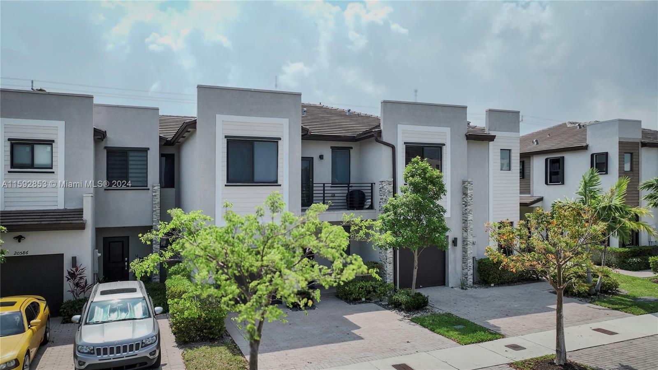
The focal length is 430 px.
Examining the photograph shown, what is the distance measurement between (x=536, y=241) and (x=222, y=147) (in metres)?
9.85

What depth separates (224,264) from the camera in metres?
6.59

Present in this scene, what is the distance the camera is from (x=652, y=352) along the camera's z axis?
1079cm

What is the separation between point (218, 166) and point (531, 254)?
9768 mm

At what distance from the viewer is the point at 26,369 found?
9.04 metres

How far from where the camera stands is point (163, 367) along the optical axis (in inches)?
379

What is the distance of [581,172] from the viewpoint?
949 inches

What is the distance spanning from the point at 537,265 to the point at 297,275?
272 inches

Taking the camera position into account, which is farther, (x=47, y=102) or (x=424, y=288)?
(x=424, y=288)

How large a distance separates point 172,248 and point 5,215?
30.0 ft

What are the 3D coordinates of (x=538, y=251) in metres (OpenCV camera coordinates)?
(5.07, 1.61, 10.31)

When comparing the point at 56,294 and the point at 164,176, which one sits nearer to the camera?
the point at 56,294

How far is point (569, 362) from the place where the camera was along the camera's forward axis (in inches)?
395

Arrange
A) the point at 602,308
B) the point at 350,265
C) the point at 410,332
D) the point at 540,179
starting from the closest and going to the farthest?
the point at 350,265 → the point at 410,332 → the point at 602,308 → the point at 540,179

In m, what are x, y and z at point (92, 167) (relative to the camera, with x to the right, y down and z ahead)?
(-8.21, -0.61, 14.77)

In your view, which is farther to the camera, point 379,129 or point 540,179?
point 540,179

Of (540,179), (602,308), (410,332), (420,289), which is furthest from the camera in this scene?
(540,179)

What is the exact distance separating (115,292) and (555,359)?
11.0 metres

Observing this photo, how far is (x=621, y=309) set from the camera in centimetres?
1462

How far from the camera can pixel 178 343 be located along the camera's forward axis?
11.1m

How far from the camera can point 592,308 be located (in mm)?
14750

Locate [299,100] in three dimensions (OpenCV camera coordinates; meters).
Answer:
(-1.08, -3.04, 15.34)

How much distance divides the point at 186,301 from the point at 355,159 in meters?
12.4
